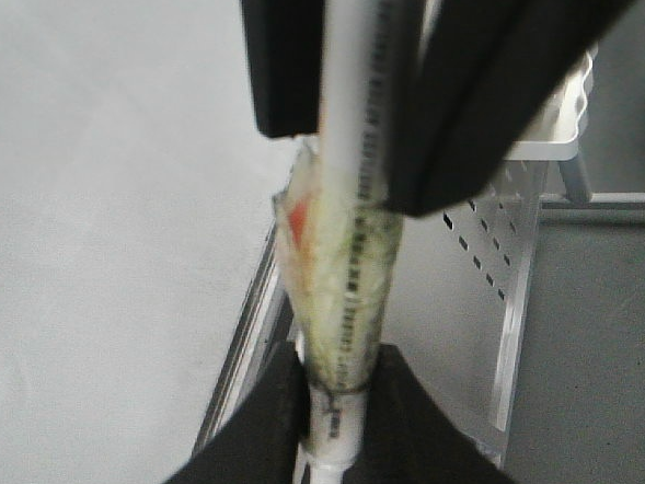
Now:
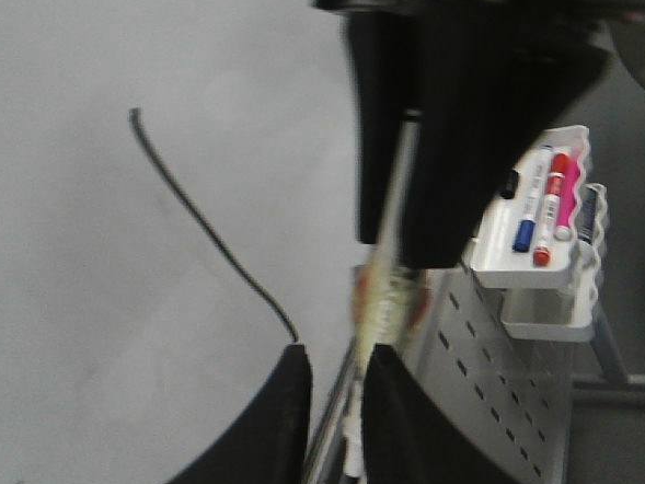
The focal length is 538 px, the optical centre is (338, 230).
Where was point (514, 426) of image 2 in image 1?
[481, 253]
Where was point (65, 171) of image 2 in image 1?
out of view
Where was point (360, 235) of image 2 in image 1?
moved
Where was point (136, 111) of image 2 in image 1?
out of view
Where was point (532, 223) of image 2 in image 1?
hidden
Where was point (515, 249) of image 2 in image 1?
hidden
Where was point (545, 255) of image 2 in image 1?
hidden
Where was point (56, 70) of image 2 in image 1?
out of view
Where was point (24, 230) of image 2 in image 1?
out of view
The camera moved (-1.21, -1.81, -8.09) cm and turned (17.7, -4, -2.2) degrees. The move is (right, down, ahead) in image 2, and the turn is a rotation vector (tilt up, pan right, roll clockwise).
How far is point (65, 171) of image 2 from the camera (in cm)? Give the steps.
Match in image 1: out of view, so can't triangulate
Estimated depth: about 20.1 cm
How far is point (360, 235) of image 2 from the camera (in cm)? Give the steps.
Match in image 1: it moved, so can't triangulate
Estimated depth: about 17.2 cm
